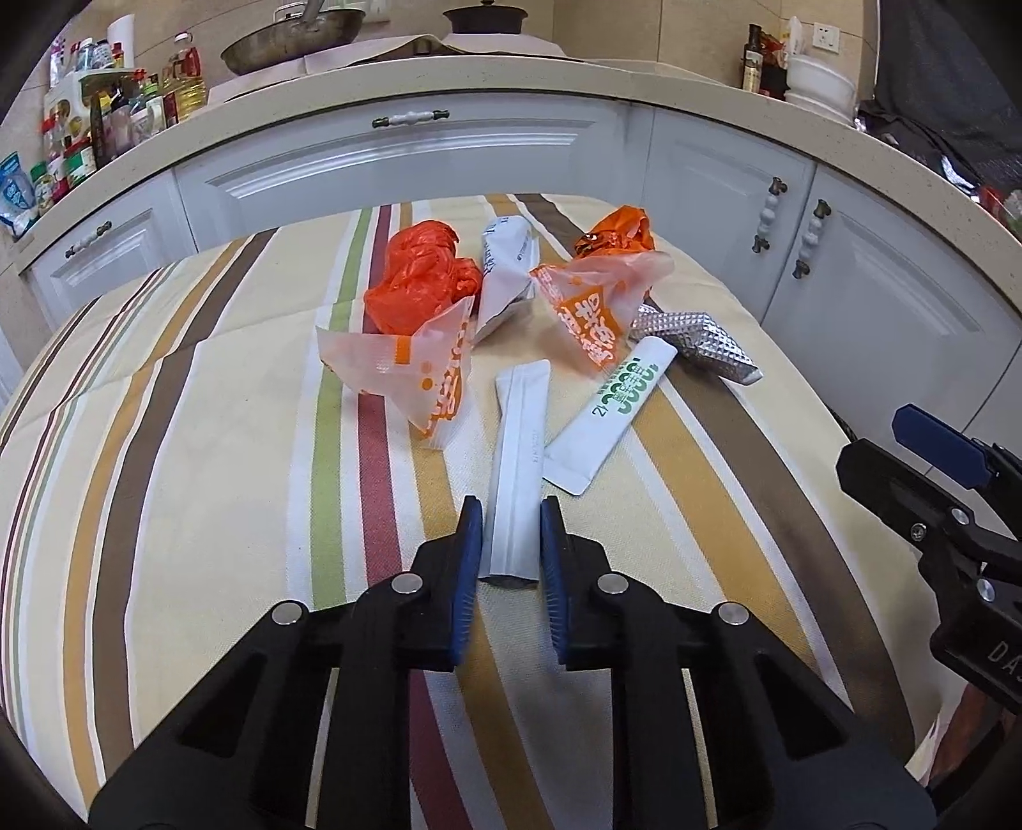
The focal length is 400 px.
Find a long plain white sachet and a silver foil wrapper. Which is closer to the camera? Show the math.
Long plain white sachet: at (518, 467), depth ≈ 13.2 cm
Silver foil wrapper: at (697, 336), depth ≈ 16.7 cm
Depths: 13.2 < 16.7
Closer to the camera: long plain white sachet
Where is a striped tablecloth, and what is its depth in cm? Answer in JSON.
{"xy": [192, 447], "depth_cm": 14.1}
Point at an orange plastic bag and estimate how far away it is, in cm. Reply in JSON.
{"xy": [419, 278], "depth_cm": 16.9}
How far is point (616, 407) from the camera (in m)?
0.153
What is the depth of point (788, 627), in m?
0.096
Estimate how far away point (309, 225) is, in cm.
33.0
